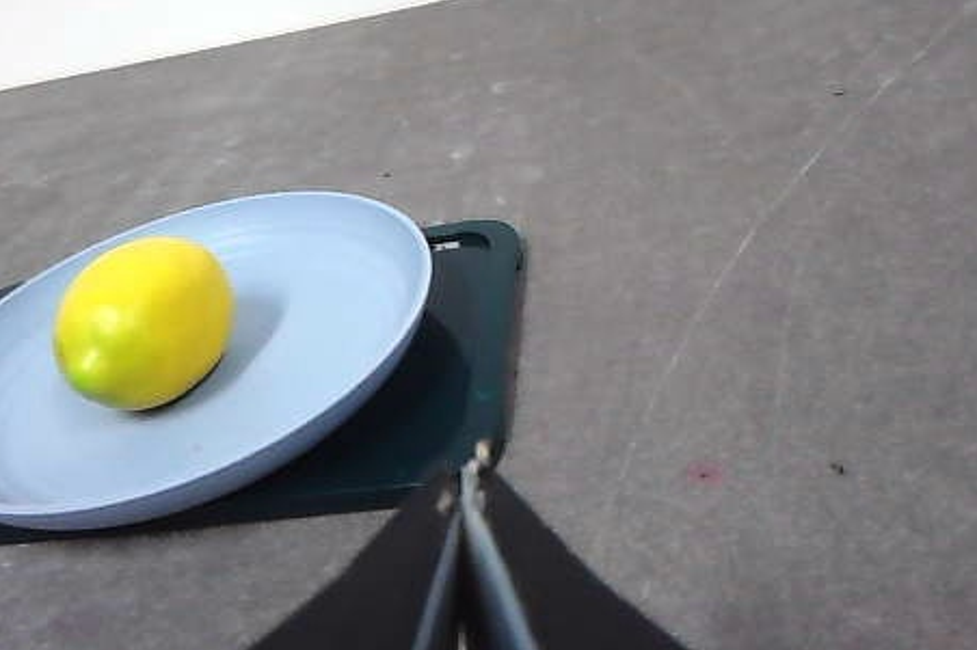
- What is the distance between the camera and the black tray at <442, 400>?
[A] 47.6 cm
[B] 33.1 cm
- [B]
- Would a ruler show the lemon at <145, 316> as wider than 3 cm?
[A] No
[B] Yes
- [B]
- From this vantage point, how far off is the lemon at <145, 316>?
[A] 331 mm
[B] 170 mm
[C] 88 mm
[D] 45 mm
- [A]
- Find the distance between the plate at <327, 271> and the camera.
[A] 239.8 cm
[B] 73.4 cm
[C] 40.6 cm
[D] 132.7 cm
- [C]
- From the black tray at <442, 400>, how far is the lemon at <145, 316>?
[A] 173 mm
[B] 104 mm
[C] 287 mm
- [B]
